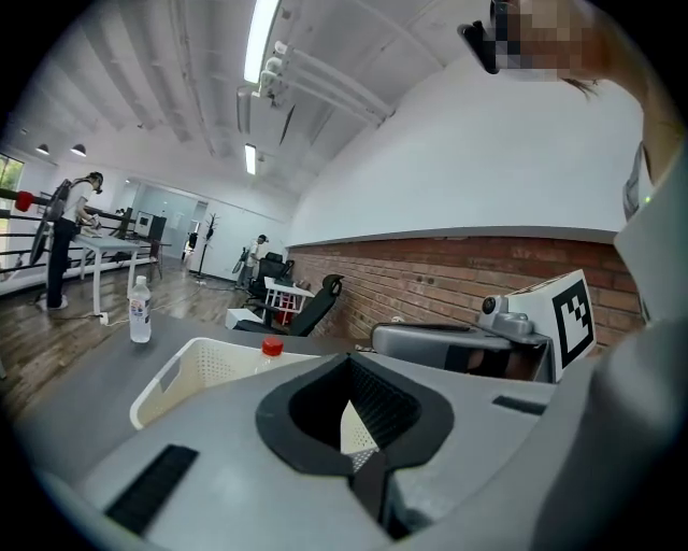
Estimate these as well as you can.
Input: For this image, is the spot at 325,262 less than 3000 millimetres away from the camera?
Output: yes
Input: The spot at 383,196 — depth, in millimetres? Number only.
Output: 1082
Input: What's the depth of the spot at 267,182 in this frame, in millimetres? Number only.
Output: 4205
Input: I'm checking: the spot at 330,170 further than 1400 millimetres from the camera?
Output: yes
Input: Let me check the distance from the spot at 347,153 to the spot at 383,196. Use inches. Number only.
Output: 59.9
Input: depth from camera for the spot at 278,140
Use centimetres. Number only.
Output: 198.3
